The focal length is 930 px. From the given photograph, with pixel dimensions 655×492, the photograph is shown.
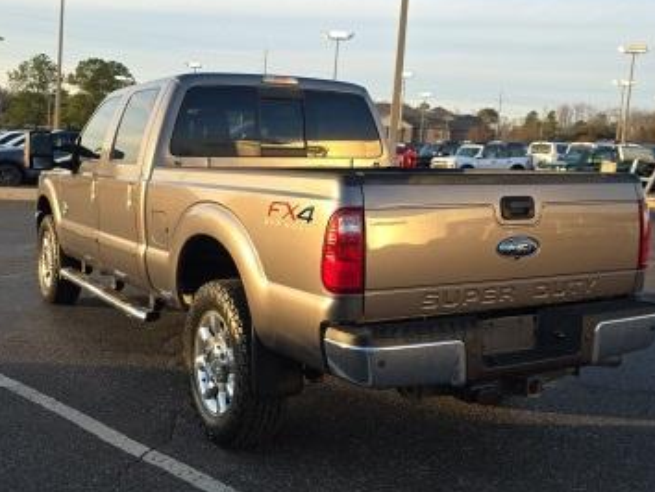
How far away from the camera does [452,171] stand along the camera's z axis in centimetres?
461

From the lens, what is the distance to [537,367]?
14.9 ft

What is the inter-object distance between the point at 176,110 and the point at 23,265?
20.2ft

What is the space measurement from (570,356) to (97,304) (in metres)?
5.53

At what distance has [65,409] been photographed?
5.49m

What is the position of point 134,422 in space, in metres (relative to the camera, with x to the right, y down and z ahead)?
(-1.11, 1.01, 5.30)

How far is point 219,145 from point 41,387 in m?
1.97

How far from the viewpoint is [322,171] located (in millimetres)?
4516

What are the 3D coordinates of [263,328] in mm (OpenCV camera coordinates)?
(-316, 406, 4590)

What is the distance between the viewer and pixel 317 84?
668 centimetres

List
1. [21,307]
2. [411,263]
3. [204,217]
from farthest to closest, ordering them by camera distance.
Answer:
[21,307]
[204,217]
[411,263]

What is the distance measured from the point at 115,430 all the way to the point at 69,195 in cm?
329

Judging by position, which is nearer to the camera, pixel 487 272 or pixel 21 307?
pixel 487 272

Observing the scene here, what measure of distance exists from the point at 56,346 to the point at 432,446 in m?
3.30

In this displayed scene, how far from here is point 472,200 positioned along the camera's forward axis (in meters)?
4.37

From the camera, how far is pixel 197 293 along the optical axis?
17.4ft

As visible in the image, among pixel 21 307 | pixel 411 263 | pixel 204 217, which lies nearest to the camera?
pixel 411 263

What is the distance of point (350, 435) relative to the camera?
5.24 meters

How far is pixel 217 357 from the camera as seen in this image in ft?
16.5

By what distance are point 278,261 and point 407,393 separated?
2.97ft

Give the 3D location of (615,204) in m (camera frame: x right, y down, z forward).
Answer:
(1.49, -0.22, 4.89)

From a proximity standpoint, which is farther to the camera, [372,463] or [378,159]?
[378,159]
